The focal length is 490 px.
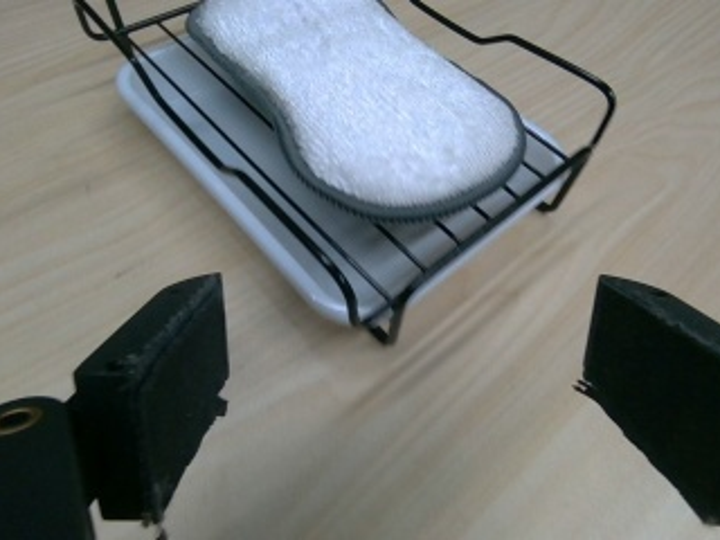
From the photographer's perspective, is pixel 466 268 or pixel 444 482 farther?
pixel 466 268

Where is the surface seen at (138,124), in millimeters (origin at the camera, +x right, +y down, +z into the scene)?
(-113, -74, 248)

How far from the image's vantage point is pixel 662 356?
0.077m

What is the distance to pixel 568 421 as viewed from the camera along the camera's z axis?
0.179 metres

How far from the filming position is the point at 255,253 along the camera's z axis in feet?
0.691

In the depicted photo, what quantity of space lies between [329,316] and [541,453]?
0.294 feet

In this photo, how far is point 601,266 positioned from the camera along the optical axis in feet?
0.717

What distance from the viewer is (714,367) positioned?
68 mm

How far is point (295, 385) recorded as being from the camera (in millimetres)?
180

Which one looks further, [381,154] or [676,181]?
[676,181]

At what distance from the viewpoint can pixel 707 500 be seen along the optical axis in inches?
2.73

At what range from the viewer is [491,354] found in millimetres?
192

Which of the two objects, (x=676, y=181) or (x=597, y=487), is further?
(x=676, y=181)

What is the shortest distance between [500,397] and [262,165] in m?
0.139

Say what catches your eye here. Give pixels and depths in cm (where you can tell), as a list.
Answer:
- white tray (228,190): 20.0 cm
- black wire rack (565,183)

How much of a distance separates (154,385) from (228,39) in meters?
0.184

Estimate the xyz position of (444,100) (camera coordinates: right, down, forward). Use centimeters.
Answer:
(3.3, -6.7, 19.2)

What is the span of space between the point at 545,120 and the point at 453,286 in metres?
0.128
